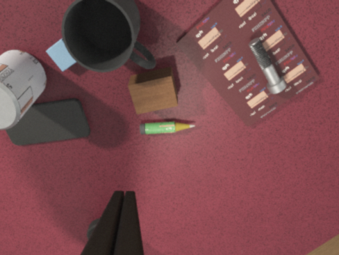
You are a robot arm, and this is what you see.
The lateral move that lines the hand up with the can at pixel column 3, row 90 is 17.5 cm left.
The mug at pixel column 104, row 34 sits 34.9 cm from the gripper's fingertips.
I need to move sideways to line up with the phone at pixel column 50, row 123, and the move is 17.0 cm left.
